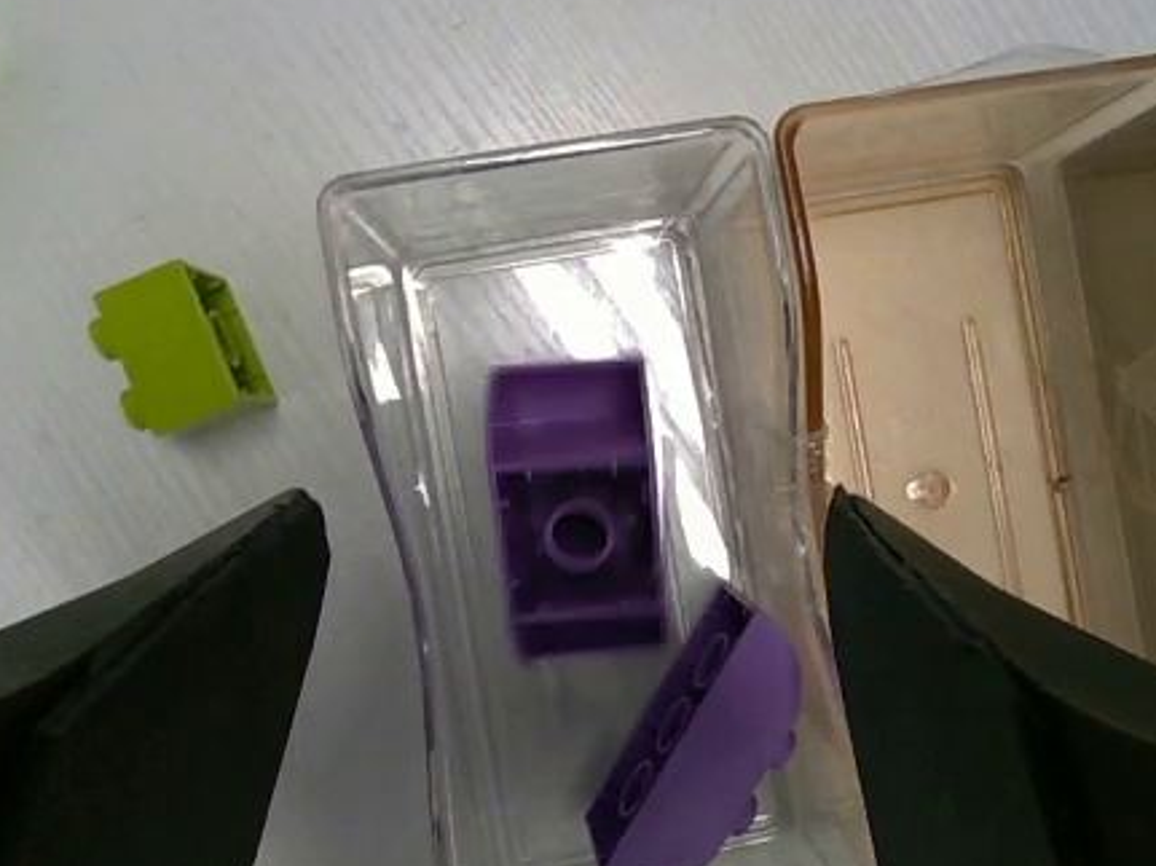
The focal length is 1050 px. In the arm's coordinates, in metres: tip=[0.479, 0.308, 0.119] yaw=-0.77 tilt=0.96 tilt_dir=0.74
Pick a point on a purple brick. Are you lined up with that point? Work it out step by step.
Purple brick: pixel (679, 794)
Spot straight below the gripper: (560, 507)
Offset right in the picture: about 0.025 m
Offset up in the picture: about -0.058 m
Picture right, in the arm's axes = (cos(yaw), sin(yaw)) = (cos(-0.77), sin(-0.77)) = (0.718, -0.696)
Picture up, in the arm's axes = (-sin(yaw), cos(yaw)) = (0.696, 0.718)
Move = offset right * picture right + offset up * picture up = 0.025 * (0.718, -0.696) + (-0.058) * (0.696, 0.718) = (-0.022, -0.059) m
Target = tip + move = (0.479, 0.308) + (-0.022, -0.059) = (0.457, 0.249) m
Length of the move = sqrt((-0.022)^2 + (-0.059)^2) = 0.063 m
Lined up (within 0.02 m)? 0.063 >= 0.02, so no
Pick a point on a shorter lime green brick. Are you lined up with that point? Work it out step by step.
Shorter lime green brick: pixel (172, 325)
Spot straight below the gripper: (560, 507)
Offset right in the picture: about -0.079 m
Offset up in the picture: about 0.035 m
Picture right, in the arm's axes = (cos(yaw), sin(yaw)) = (cos(-0.77), sin(-0.77)) = (0.718, -0.696)
Picture up, in the arm's axes = (-sin(yaw), cos(yaw)) = (0.696, 0.718)
Move = offset right * picture right + offset up * picture up = -0.079 * (0.718, -0.696) + 0.035 * (0.696, 0.718) = (-0.032, 0.080) m
Target = tip + move = (0.479, 0.308) + (-0.032, 0.080) = (0.447, 0.388) m
Length of the move = sqrt((-0.032)^2 + 0.080^2) = 0.086 m
Lined up (within 0.02 m)? 0.086 >= 0.02, so no
